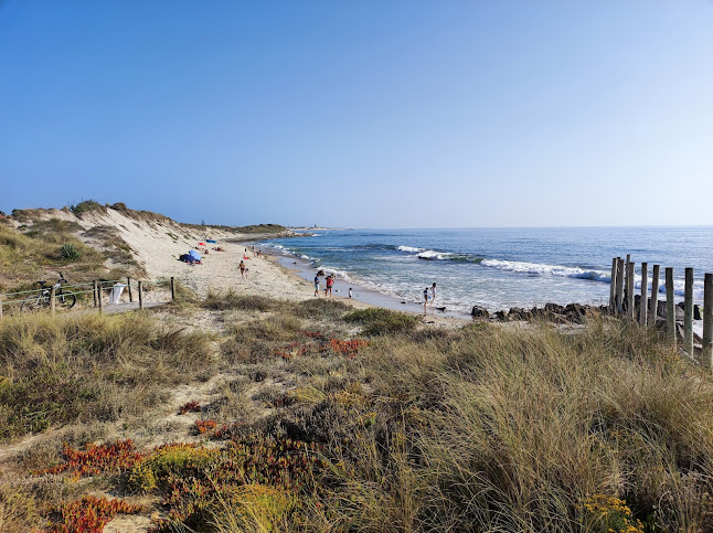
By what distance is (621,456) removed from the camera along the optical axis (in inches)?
108

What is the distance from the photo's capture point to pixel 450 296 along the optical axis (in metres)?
22.2

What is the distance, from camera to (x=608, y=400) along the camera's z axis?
3.24 m

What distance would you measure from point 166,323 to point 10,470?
23.3 feet

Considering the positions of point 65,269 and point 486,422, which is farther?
point 65,269

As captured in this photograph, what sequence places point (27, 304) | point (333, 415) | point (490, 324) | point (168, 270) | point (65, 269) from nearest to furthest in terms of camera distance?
point (333, 415) → point (490, 324) → point (27, 304) → point (65, 269) → point (168, 270)

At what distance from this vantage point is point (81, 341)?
736 centimetres

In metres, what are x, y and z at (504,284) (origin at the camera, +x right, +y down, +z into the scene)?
(10.79, 1.28, 26.83)

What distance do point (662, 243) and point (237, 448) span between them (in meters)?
82.6

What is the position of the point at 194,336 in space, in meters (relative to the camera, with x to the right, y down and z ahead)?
(-3.77, 1.62, 8.62)

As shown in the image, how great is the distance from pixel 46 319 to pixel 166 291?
9.90 m

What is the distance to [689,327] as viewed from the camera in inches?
259

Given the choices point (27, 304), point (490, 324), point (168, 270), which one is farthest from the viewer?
point (168, 270)

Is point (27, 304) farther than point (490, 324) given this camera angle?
Yes

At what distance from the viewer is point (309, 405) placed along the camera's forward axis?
17.0ft

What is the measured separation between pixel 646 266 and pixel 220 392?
10227mm

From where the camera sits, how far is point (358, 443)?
11.4 feet

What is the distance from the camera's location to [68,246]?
20.5 meters

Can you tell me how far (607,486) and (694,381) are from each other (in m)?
2.26

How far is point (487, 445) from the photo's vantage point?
8.75 feet

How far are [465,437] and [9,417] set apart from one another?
5.85 m

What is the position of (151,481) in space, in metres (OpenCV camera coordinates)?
(-2.01, 2.12, 3.63)

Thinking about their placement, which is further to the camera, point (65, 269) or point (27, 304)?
point (65, 269)
